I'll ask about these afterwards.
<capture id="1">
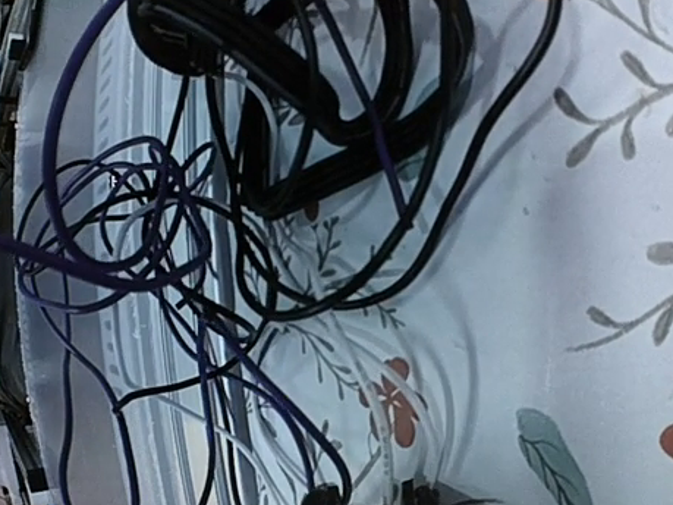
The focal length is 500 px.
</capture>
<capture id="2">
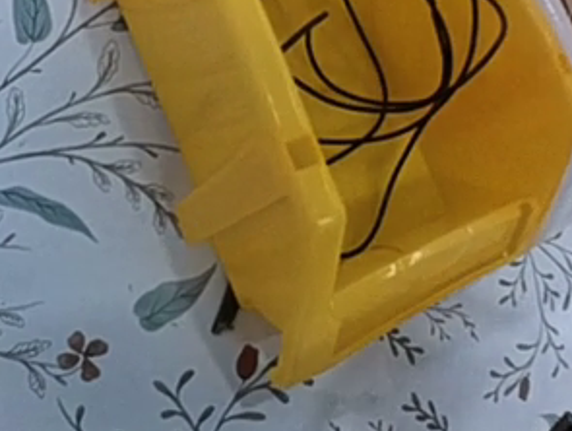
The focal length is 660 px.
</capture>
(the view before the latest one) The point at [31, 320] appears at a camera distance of 0.447 m.
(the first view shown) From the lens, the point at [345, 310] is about 0.108 m away.
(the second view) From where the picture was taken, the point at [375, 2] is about 0.250 m away.
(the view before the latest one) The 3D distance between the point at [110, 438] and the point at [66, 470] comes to 0.181 m.
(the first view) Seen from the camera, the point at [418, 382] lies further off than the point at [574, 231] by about 0.023 m.
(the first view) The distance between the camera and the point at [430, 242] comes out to 0.089 m.
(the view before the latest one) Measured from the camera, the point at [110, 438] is 0.242 m away.
